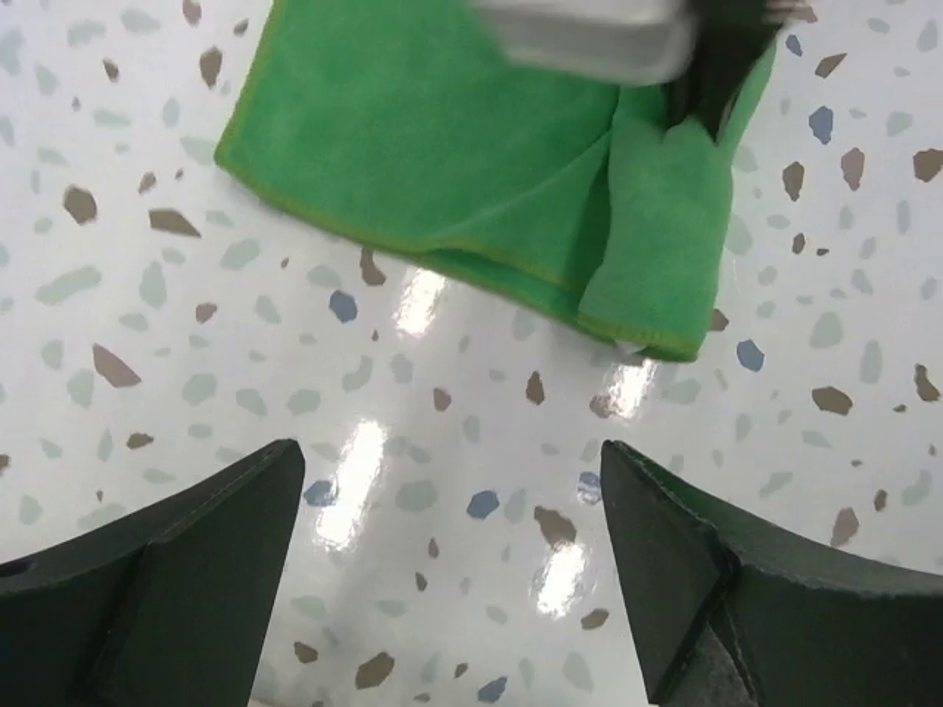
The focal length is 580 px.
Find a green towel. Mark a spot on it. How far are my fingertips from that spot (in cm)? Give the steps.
Where the fingertips would meet: pixel (449, 453), depth ≈ 14.8 cm
Green towel: pixel (428, 148), depth ≈ 27.2 cm
Ahead = object depth − fingertip depth = 27.2 − 14.8 = 12.4 cm
Right of the fingertips ≈ -1.7 cm
Down from the fingertips ≈ -12.4 cm
Distance = √(ahead² + right² + down²) = √(12.4² + (-1.7)² + (-12.4)²) = 17.6 cm
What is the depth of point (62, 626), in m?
0.062
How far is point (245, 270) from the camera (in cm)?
27.2
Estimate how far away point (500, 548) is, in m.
0.269
